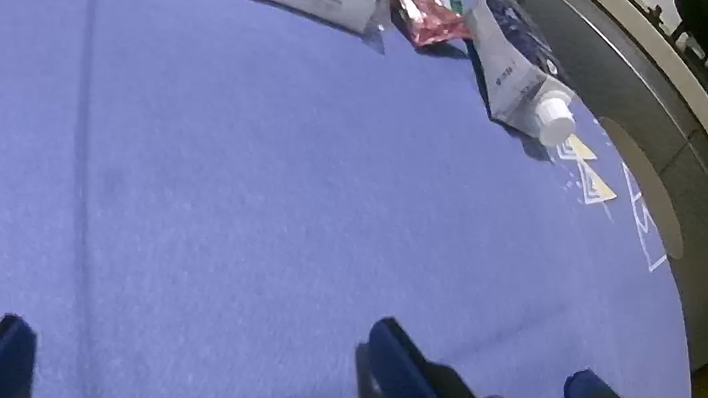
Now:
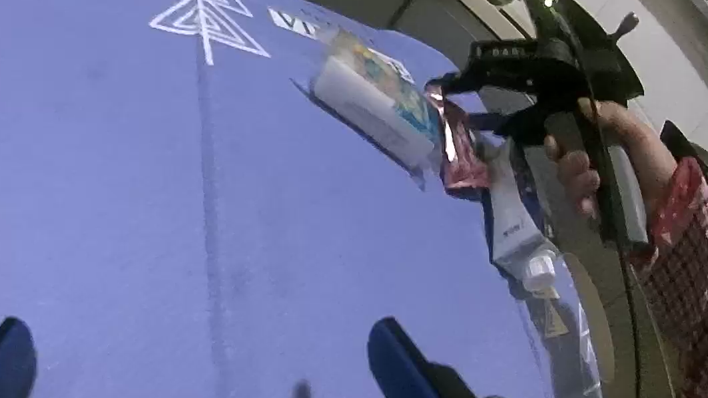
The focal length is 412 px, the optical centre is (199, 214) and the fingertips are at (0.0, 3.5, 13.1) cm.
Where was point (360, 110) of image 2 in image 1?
out of view
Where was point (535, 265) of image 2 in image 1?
[545, 111]
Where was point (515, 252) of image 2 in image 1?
[516, 101]
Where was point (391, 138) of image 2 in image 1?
[324, 4]
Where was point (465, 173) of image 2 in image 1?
[435, 27]
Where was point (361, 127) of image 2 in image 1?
[288, 3]
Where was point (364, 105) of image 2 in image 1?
out of view
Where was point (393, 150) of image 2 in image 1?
[333, 18]
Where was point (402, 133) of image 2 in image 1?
out of view
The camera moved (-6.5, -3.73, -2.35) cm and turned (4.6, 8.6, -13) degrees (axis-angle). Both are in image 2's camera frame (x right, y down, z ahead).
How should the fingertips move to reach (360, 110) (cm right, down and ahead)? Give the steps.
Same point in image 1: out of view, so can't triangulate
Estimated depth ≈ 24.7 cm
Right of the camera ≈ 10.5 cm
Down from the camera ≈ -6.8 cm
From the fingertips = (right, down, depth) - fingertips = (10.5, -6.8, 24.7) - (0.0, 3.5, 13.1) = (10.5, -10.3, 11.6) cm
Is that point where the fingertips would close? no
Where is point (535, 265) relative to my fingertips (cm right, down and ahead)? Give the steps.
Same point in image 1: (545, 111)
Lens distortion: too large to triangulate
Estimated depth ≈ 21.9 cm
Right of the camera ≈ 24.0 cm
Down from the camera ≈ 3.6 cm
From the fingertips = (right, down, depth) - fingertips = (24.0, 3.6, 21.9) - (0.0, 3.5, 13.1) = (24.0, 0.1, 8.8) cm
Is that point where the fingertips would close? no
